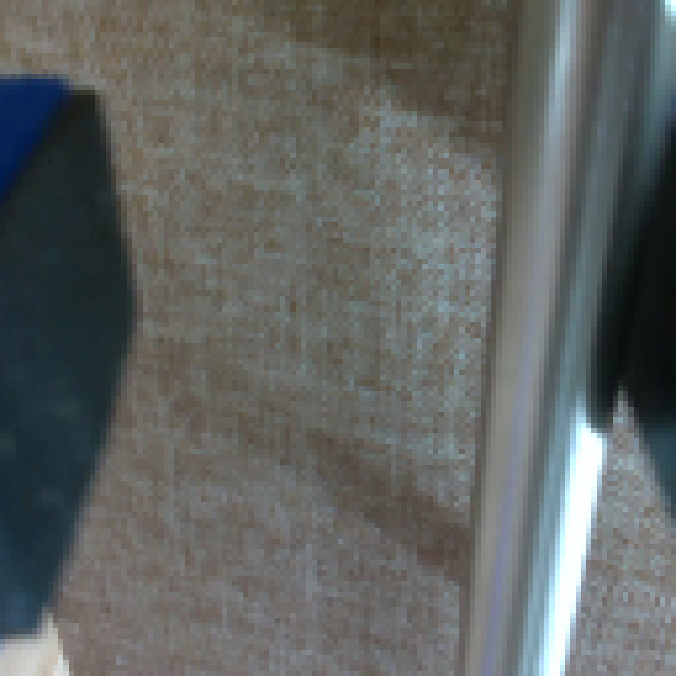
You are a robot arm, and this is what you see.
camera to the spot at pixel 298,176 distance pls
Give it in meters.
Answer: 0.098 meters
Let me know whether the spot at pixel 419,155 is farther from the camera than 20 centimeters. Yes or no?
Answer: no
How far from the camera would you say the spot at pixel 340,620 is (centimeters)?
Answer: 13.3 centimeters
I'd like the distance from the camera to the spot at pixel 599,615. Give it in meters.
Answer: 0.116 meters
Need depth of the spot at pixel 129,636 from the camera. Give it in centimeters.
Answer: 15.7 centimeters
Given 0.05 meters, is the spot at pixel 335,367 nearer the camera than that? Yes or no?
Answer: no
